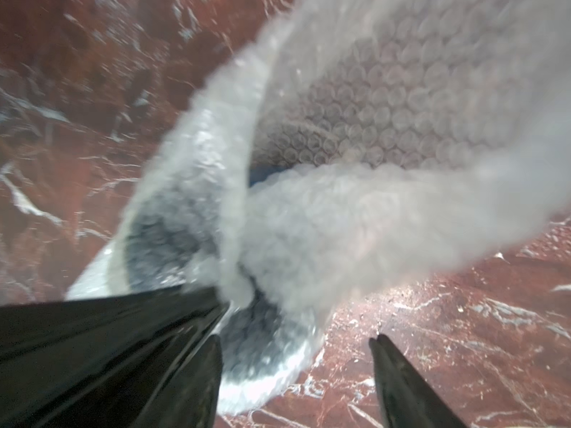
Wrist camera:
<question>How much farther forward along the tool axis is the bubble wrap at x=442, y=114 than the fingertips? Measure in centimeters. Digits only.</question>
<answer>8.5</answer>
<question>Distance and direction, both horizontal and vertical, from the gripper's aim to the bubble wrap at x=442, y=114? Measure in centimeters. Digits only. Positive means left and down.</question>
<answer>(-8.2, -7.1)</answer>
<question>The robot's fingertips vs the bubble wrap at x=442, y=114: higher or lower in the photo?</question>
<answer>lower</answer>
